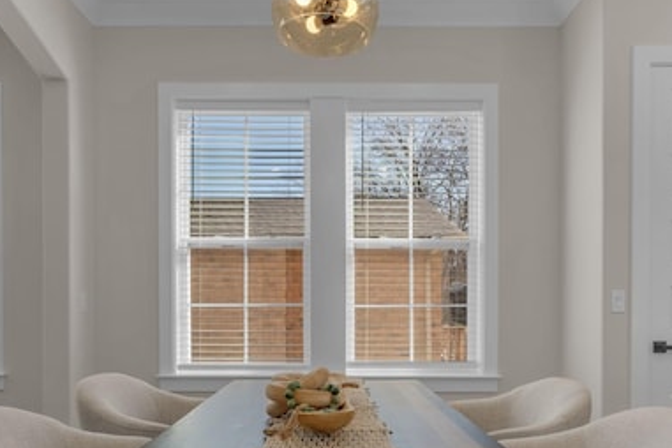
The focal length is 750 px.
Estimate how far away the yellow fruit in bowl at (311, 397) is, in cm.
194.2
